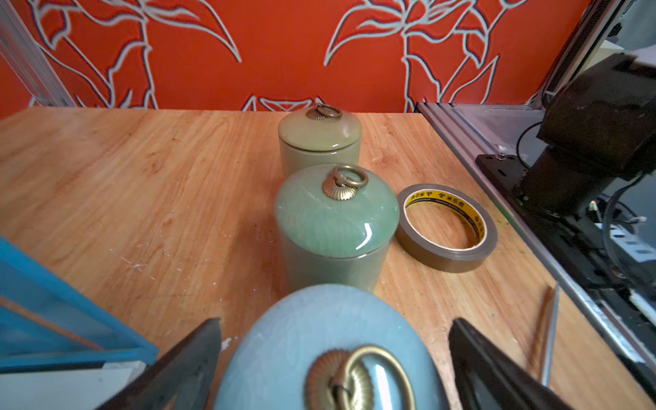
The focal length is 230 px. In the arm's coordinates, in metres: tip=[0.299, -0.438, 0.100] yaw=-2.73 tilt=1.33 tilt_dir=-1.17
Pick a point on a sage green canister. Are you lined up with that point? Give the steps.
Sage green canister: pixel (336, 202)
Going straight down, the gripper lands at: (332, 328)
Offset right in the image: about 0.001 m
Offset up in the image: about 0.061 m
Image right, in the arm's axes = (cos(yaw), sin(yaw)) = (cos(-2.73), sin(-2.73)) = (-0.916, -0.400)
Image up, in the arm's axes = (-sin(yaw), cos(yaw)) = (0.400, -0.916)
Move = offset right * image right + offset up * image up = 0.001 * (-0.916, -0.400) + 0.061 * (0.400, -0.916) = (0.023, -0.056) m
New position = tip + move = (0.299, -0.438) + (0.023, -0.056) = (0.322, -0.494) m
Length of the move = sqrt(0.023^2 + (-0.056)^2) = 0.061 m
Lined up (within 0.02 m)? 0.061 >= 0.02, so no
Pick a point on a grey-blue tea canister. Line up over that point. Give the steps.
Grey-blue tea canister: pixel (331, 347)
Going straight down, the gripper lands at: (332, 328)
Offset right in the image: about -0.002 m
Offset up in the image: about -0.011 m
Image right, in the arm's axes = (cos(yaw), sin(yaw)) = (cos(-2.73), sin(-2.73)) = (-0.916, -0.400)
Image up, in the arm's axes = (-sin(yaw), cos(yaw)) = (0.400, -0.916)
Move = offset right * image right + offset up * image up = -0.002 * (-0.916, -0.400) + (-0.011) * (0.400, -0.916) = (-0.003, 0.011) m
New position = tip + move = (0.299, -0.438) + (-0.003, 0.011) = (0.296, -0.427) m
Length of the move = sqrt((-0.003)^2 + 0.011^2) = 0.011 m
Lined up already (within 0.02 m)? 0.011 < 0.02, so yes
